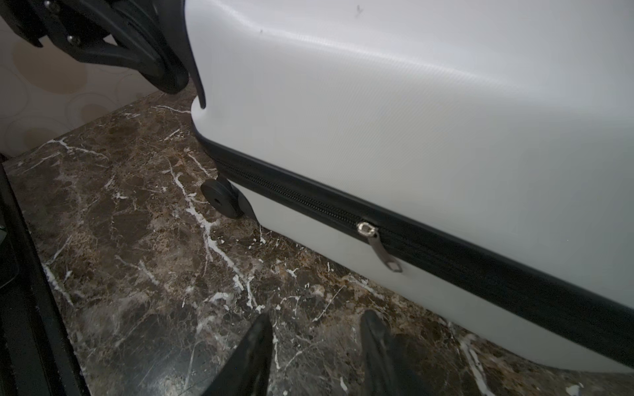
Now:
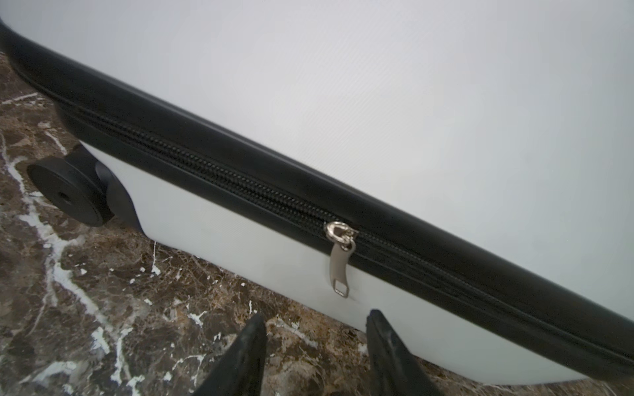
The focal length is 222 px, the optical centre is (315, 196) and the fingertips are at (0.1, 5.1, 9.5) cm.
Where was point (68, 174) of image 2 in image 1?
[219, 189]
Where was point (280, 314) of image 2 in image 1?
[352, 273]
